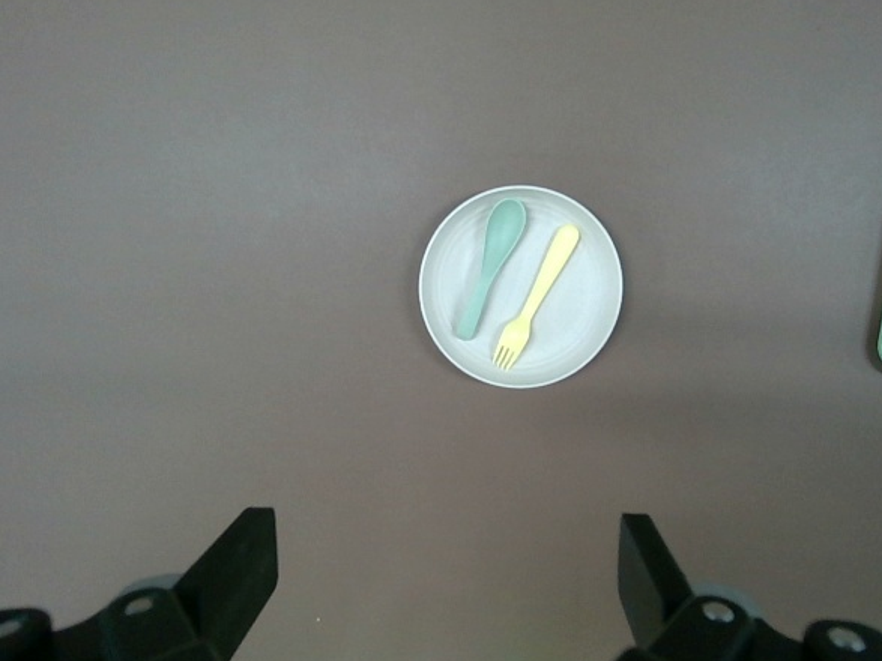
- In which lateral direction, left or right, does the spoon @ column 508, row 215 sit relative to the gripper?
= right
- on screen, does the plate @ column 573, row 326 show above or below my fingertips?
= Above.
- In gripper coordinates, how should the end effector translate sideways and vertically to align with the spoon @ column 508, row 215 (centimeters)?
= right by 3.2 and up by 13.4
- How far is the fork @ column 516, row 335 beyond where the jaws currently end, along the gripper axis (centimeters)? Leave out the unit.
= 43.0
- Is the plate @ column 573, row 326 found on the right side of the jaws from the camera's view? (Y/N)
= Y.
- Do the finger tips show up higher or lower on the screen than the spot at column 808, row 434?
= Lower.
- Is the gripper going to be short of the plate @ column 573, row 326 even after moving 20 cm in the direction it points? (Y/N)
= Y.
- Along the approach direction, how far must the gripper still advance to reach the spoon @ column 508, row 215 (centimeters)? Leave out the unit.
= 42.0
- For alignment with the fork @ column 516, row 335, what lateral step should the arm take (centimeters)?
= right by 4.0
